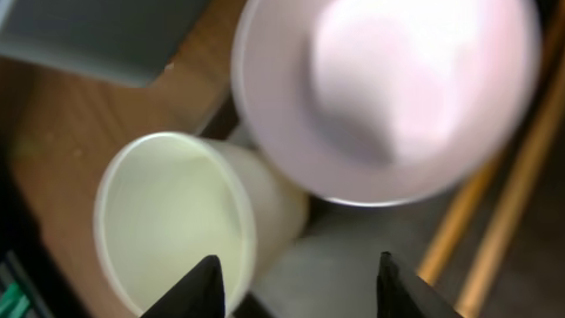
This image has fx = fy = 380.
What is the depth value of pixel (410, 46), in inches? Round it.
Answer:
It's roughly 7 in from the lens.
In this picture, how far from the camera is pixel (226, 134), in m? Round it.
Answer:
I'd estimate 0.23 m.
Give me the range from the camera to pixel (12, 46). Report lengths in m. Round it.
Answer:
About 0.18 m.
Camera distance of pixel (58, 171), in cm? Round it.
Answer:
It's roughly 30 cm from the lens.
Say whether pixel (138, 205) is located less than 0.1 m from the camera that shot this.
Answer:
No.
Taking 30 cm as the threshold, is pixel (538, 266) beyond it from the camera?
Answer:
No.
